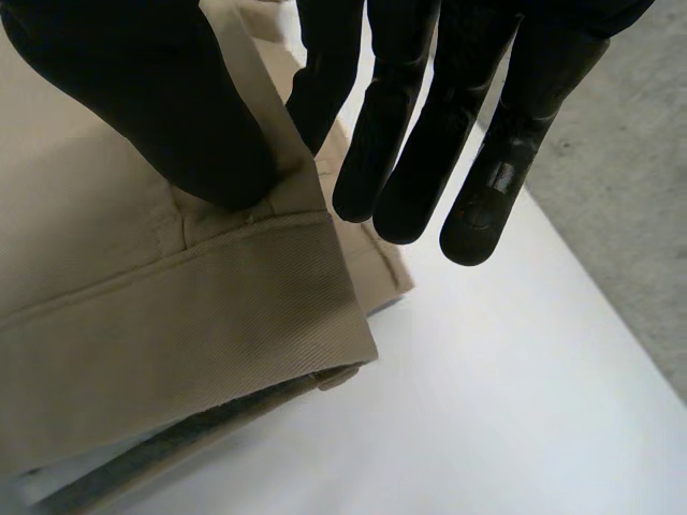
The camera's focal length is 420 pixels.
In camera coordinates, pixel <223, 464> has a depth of 18.2 centimetres.
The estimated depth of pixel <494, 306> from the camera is 37.9 centimetres.
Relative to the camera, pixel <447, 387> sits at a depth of 28.8 centimetres.
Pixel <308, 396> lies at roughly 22.5 centimetres from the camera.
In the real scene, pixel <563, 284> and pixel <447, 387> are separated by 30.2 centimetres, point to point.
